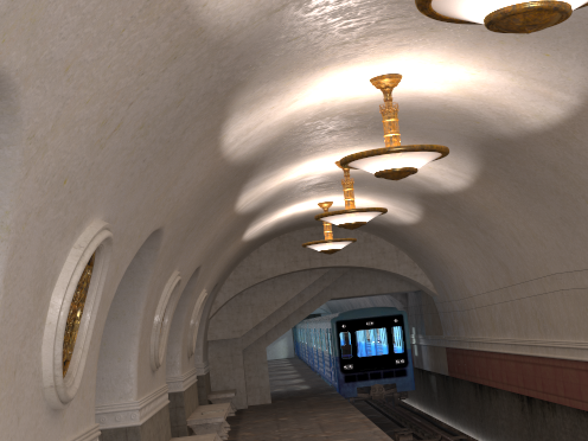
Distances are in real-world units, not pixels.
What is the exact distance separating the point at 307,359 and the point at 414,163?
1574 inches

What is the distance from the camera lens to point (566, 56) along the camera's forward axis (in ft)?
27.2

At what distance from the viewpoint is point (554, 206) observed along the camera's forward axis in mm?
12527

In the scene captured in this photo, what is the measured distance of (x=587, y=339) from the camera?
13623 millimetres

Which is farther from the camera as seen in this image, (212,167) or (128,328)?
(128,328)

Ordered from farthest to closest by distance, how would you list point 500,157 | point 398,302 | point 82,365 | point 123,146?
point 398,302 > point 500,157 > point 82,365 > point 123,146

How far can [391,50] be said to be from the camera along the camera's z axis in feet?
28.4

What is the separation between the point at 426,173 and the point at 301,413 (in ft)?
28.8

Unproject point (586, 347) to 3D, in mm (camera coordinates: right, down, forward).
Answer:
(3831, 1671, 13623)

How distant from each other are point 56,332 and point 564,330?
32.2 feet

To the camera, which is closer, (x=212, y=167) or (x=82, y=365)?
(x=82, y=365)

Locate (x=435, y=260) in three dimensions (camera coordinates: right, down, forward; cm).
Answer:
(293, 82, 2158)

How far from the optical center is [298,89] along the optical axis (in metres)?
9.12

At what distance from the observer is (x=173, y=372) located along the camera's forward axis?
17.1 metres

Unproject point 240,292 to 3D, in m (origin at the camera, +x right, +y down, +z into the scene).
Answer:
(-1.21, 1.62, 23.87)

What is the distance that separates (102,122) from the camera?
560cm

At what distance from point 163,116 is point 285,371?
122ft

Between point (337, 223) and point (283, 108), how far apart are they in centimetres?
481

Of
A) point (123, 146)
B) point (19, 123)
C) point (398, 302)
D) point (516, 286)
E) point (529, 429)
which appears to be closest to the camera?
point (19, 123)

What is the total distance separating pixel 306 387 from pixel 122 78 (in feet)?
86.4

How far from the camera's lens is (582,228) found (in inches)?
479

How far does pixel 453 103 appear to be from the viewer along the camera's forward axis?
10663mm

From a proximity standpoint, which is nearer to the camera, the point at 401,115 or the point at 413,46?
the point at 413,46
